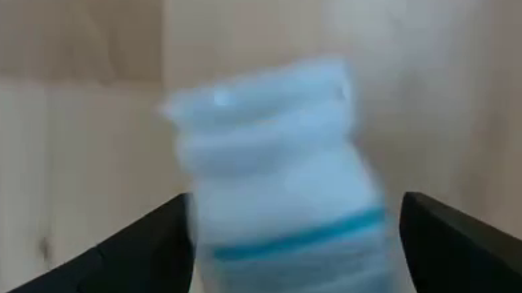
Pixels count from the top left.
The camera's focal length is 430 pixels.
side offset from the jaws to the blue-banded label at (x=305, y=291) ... 1 mm to the left
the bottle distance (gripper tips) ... 12 mm
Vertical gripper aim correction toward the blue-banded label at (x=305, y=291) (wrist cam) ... down
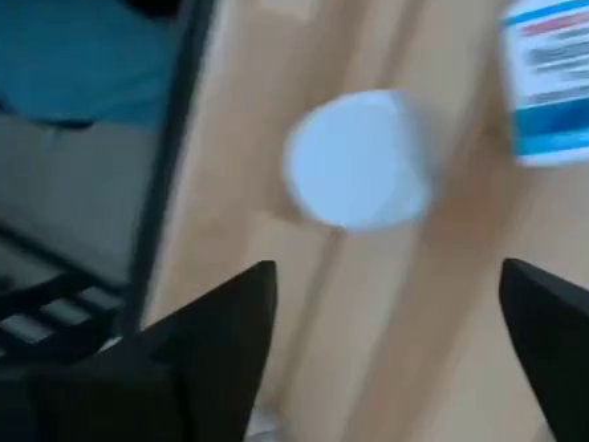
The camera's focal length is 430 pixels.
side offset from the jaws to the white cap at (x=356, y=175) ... 10 mm to the left
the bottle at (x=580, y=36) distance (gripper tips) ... 109 mm
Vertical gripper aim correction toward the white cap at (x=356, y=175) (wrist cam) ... up
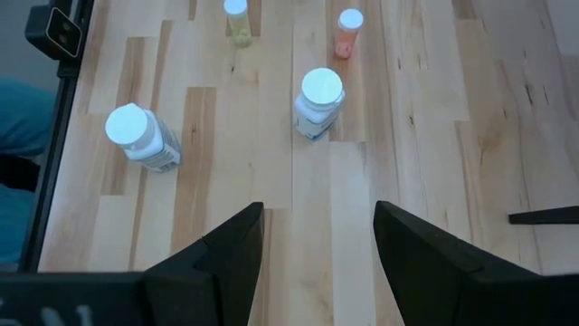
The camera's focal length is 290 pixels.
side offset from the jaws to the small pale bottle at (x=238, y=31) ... 80 mm to the left
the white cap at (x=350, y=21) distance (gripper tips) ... 283 mm
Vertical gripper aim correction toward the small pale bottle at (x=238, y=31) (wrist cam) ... up
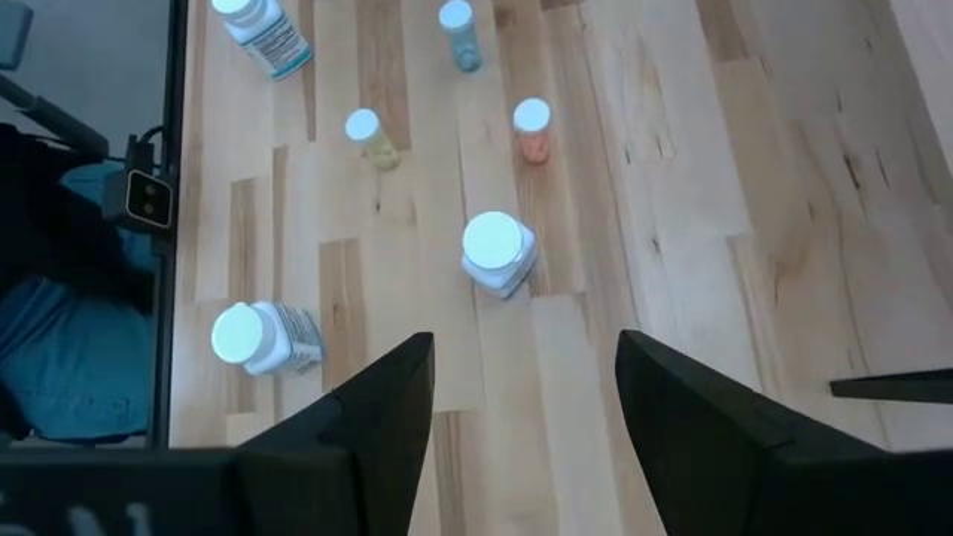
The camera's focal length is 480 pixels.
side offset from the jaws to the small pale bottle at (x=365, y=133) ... 103 mm to the left
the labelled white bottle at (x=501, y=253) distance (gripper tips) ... 202 mm
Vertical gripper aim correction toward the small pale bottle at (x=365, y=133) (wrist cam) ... up
